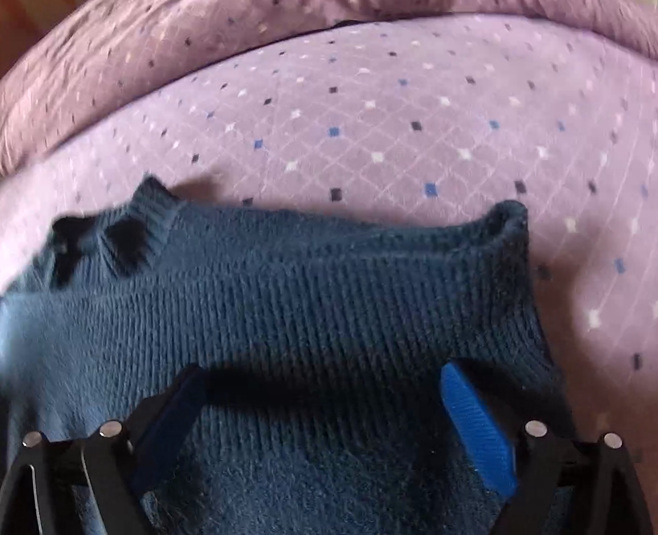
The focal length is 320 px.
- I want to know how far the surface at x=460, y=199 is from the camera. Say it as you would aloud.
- One hundred forty-nine millimetres.
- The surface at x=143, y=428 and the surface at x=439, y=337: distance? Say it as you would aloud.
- One hundred three millimetres.
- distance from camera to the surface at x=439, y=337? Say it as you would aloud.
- One hundred ten millimetres.
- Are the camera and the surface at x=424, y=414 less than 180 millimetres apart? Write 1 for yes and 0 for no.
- 1
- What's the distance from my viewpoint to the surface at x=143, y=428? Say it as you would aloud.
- Sixty-eight millimetres.
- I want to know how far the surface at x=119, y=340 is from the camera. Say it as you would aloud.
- One hundred thirty-six millimetres.
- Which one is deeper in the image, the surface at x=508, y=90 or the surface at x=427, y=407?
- The surface at x=508, y=90.
